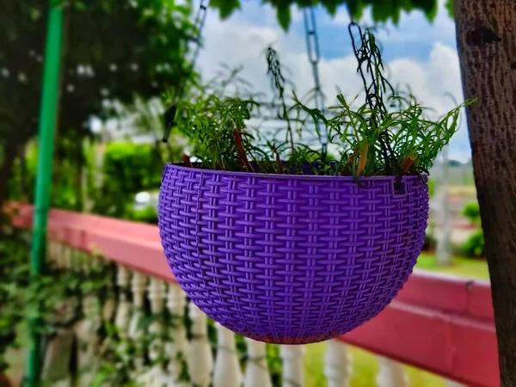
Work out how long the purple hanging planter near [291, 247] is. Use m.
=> 0.241 m.
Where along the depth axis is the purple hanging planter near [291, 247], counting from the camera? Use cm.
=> 70.1 cm.
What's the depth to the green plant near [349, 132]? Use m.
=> 0.723 m.
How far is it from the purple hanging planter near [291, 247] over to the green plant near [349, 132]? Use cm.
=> 12.4 cm.
